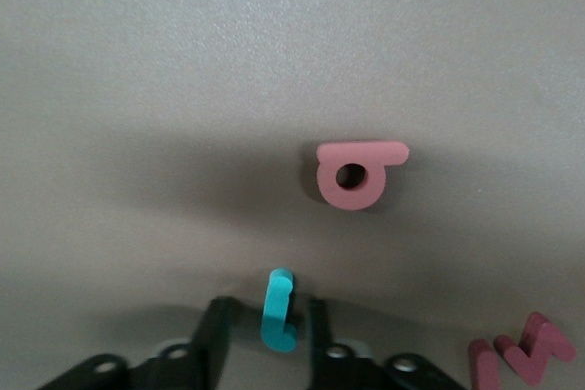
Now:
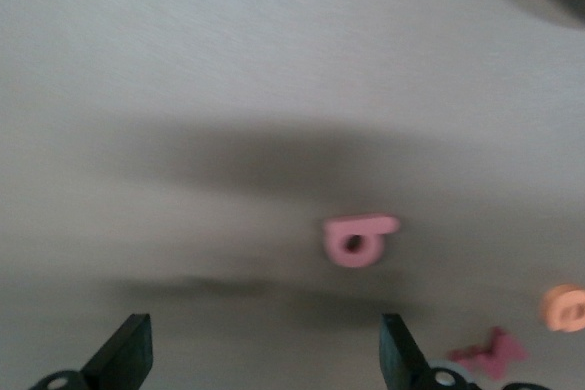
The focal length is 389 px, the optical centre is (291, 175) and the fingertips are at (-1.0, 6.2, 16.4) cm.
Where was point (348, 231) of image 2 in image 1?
[345, 158]
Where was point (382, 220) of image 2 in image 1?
[390, 145]
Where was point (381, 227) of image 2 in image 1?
[386, 156]
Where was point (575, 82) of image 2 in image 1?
out of view
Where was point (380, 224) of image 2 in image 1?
[385, 152]
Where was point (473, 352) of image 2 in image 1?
[504, 345]
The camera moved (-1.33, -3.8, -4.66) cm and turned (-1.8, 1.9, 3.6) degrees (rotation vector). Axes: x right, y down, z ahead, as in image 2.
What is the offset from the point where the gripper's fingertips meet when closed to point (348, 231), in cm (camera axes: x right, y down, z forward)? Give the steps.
Same point in image 1: (345, 158)
Lens distortion: small
Corrected for the turn = (345, 158) rotated by (1.8, -1.9, -3.6) degrees = (330, 143)
Disparity in y = 143 - 231 = -88 px
Pixels from centre = 143 - 175 = -32 px
Depth = (focal length × move down - pixels from centre × move ahead) / disparity = (389 × (-3.8) - (-32) × (-4.66)) / (-88) = (-1478.2 - 149.12) / (-88) = -1627.32 / (-88) = 18.5 cm
Right of the camera = (x - centre x) × depth / focal length = (348 - 291) × 18.5 / 389 = 2.7 cm
Down from the camera = (y - centre y) × depth / focal length = (231 - 175) × 18.5 / 389 = 2.7 cm
From the fingertips = (right, down, depth) - fingertips = (2.7, 2.7, 18.5) - (-1.0, 6.2, 16.4) = (3.7, -3.5, 2.1) cm
Would the fingertips close on that exact spot? no
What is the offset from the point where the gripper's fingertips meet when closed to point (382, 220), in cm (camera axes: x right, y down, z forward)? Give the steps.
Same point in image 1: (390, 145)
Lens distortion: small
Corrected for the turn = (390, 145) rotated by (1.8, -1.9, -3.6) degrees = (374, 127)
Disparity in y = 127 - 220 = -93 px
Pixels from centre = 127 - 175 = -48 px
Depth = (focal length × move down - pixels from centre × move ahead) / disparity = (389 × (-3.8) - (-48) × (-4.66)) / (-93) = (-1478.2 - 223.68) / (-93) = -1701.88 / (-93) = 18.3 cm
Right of the camera = (x - centre x) × depth / focal length = (382 - 291) × 18.3 / 389 = 4.3 cm
Down from the camera = (y - centre y) × depth / focal length = (220 - 175) × 18.3 / 389 = 2.1 cm
From the fingertips = (right, down, depth) - fingertips = (4.3, 2.1, 18.3) - (-1.0, 6.2, 16.4) = (5.3, -4.1, 1.9) cm
Would the fingertips close on that exact spot? no
